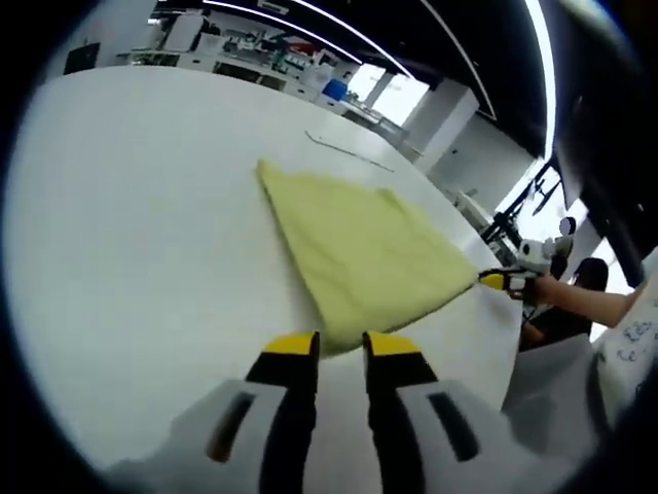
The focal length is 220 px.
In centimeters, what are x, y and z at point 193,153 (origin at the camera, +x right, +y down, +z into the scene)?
(-16.5, -9.9, 19.3)

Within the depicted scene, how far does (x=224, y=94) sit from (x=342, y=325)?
59.3 cm

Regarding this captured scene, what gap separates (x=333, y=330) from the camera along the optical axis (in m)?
0.135

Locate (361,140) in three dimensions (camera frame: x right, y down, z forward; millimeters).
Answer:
(83, -359, 716)

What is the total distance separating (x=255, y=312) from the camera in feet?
0.403

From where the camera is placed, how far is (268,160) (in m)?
0.264

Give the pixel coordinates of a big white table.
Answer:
(134, 207)

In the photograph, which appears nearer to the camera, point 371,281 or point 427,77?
point 371,281

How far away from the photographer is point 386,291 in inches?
7.66

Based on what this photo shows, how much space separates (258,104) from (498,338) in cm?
73.4

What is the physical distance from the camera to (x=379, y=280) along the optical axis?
0.201m

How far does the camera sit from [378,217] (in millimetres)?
299

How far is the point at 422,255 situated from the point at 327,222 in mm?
153

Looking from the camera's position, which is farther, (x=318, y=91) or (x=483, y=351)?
(x=318, y=91)

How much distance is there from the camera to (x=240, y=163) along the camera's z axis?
0.227m

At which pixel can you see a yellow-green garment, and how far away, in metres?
(357, 254), 0.210 metres

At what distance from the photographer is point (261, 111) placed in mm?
420

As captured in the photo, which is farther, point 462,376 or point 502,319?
point 502,319

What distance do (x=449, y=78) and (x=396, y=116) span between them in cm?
203.1
